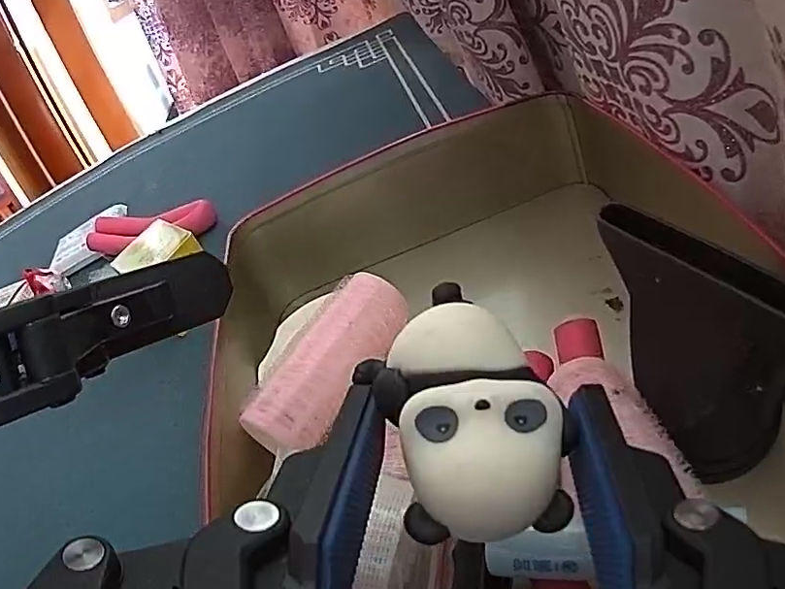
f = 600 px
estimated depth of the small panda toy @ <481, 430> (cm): 10.2
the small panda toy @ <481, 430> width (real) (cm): 2.9
